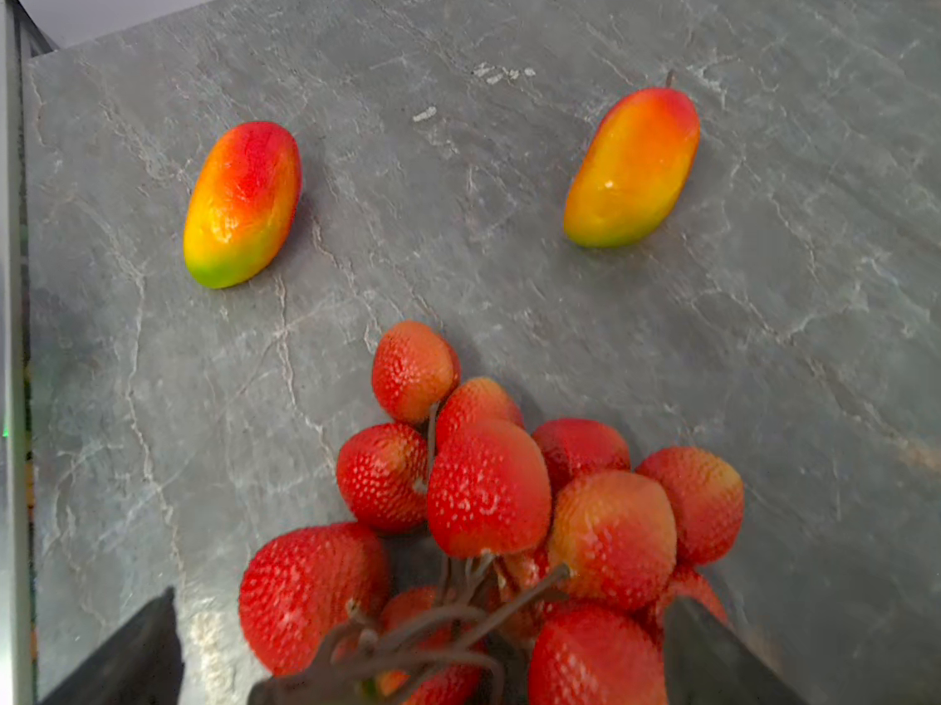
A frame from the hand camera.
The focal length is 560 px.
| the mango-like fruit seen at (247, 189) major axis length | 3.1 inches |
| the mango-like fruit seen at (247, 189)_width | 1.8 inches |
| viewer distance to the mango-like fruit seen at (247, 189) | 10.0 inches |
